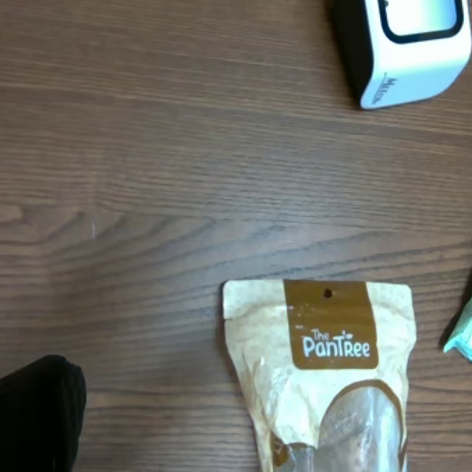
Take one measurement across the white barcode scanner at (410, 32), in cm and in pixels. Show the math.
Real span ≈ 10.4 cm
Edge pixels: (338, 42), (469, 25)
Span in the image = sqrt((469 - 338)^2 + (42 - 25)^2) = 132 px
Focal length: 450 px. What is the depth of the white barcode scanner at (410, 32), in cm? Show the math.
Distance from the camera = focal length * real span / span in the image = 450 * 10.4 / 132 = 35.5 cm
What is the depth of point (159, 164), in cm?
34.2
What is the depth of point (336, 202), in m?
0.371
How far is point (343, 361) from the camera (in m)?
0.314
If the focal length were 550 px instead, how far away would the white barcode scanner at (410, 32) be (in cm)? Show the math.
Distance from the camera = focal length * real span / span in the image = 550 * 10.4 / 132 = 43.3 cm
